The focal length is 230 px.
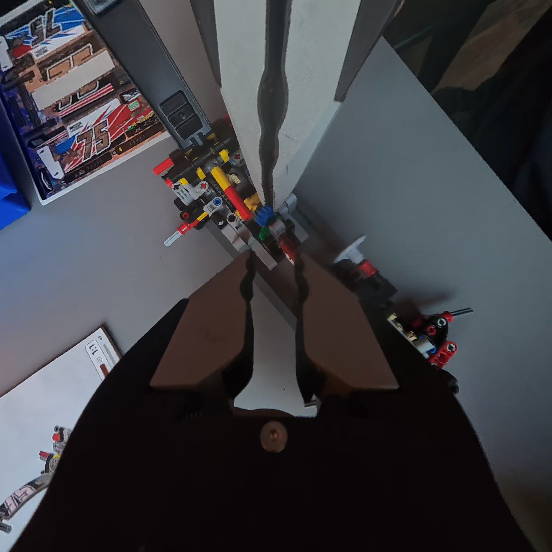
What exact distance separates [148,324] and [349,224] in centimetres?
18.1

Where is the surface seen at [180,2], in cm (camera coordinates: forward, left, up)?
(21.6, 8.9, 25.5)

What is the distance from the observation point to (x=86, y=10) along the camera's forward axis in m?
0.10

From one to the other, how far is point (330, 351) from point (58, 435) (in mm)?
240

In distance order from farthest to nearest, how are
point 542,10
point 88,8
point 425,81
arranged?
point 542,10, point 425,81, point 88,8

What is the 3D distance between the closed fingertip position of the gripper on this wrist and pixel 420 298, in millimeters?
116

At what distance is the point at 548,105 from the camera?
18.7 centimetres

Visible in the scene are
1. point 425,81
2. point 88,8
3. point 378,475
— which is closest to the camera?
point 378,475

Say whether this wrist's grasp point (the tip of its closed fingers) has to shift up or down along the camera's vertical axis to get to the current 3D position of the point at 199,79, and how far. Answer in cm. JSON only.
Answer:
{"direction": "up", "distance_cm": 16.0}

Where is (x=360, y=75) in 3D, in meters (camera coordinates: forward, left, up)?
(0.195, -0.071, 0.169)

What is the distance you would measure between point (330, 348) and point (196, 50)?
28.0 cm

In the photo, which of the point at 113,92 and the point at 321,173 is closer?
the point at 321,173

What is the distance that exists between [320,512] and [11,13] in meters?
0.45

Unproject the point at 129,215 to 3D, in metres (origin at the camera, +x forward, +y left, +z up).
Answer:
(0.199, 0.126, 0.052)

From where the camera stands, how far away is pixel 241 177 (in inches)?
6.35

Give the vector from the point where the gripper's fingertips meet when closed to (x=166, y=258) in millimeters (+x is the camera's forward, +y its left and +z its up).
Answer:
(41, 91, 0)

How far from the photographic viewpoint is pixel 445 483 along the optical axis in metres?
0.04

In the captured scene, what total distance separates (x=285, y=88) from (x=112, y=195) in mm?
181

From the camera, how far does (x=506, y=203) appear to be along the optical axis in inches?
6.93

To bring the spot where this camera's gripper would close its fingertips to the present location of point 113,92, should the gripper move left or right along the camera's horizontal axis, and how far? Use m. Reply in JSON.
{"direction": "left", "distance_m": 0.148}

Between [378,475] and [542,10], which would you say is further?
[542,10]

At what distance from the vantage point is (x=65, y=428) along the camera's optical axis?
0.599 feet

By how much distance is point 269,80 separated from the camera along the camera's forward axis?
0.10 m

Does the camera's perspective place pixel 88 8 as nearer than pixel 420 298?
Yes

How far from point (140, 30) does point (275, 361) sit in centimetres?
20.2

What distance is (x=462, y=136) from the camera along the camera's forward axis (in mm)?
183

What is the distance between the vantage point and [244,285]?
103 millimetres
